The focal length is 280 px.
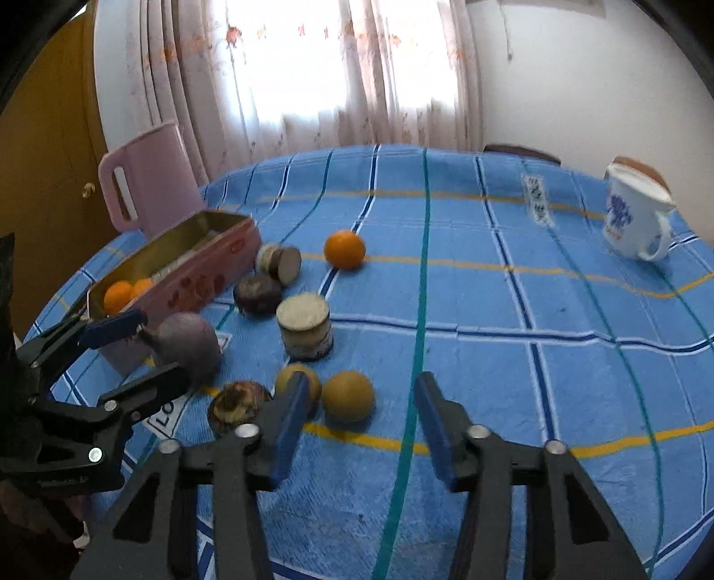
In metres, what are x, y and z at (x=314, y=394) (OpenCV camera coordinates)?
(-0.024, 0.045, 0.137)

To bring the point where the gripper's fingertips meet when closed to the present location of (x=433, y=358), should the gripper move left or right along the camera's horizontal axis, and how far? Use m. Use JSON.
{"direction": "right", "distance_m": 0.042}

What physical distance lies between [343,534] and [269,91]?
52.82 inches

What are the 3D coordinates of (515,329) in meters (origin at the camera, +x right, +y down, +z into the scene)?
(0.103, 0.015, 0.160)

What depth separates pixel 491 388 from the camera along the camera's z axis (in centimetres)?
13.4

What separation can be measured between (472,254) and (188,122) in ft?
3.617

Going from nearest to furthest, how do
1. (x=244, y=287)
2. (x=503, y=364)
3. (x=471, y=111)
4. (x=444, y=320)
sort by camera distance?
(x=503, y=364) < (x=444, y=320) < (x=244, y=287) < (x=471, y=111)

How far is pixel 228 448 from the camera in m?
0.065

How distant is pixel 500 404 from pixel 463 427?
0.064 metres

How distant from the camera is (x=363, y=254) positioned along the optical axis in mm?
230

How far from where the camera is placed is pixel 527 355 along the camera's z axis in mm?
144

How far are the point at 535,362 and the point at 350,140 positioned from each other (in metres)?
1.451

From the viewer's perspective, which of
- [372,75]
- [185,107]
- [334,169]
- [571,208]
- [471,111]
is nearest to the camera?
[571,208]

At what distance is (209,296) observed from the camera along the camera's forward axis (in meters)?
0.227

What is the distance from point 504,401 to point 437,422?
6.9 cm

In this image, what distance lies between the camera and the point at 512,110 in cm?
159.9

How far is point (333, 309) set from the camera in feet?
0.656

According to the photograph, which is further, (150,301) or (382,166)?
(382,166)

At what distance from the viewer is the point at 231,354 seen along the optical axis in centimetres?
17.8

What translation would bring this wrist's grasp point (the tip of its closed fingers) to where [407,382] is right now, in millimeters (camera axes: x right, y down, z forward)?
(25, 5, 18)

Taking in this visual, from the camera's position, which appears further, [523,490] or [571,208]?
[571,208]

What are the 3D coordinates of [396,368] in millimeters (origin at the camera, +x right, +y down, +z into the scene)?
(21, 35, 156)

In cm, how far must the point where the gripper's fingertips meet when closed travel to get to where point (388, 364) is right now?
3.3

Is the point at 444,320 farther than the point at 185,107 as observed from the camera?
No

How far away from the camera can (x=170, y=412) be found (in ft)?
0.462

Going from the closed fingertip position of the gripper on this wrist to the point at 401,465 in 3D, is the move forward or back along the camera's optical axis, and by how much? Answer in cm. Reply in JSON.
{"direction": "back", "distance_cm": 1.8}

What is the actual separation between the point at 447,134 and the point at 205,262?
6.801 ft
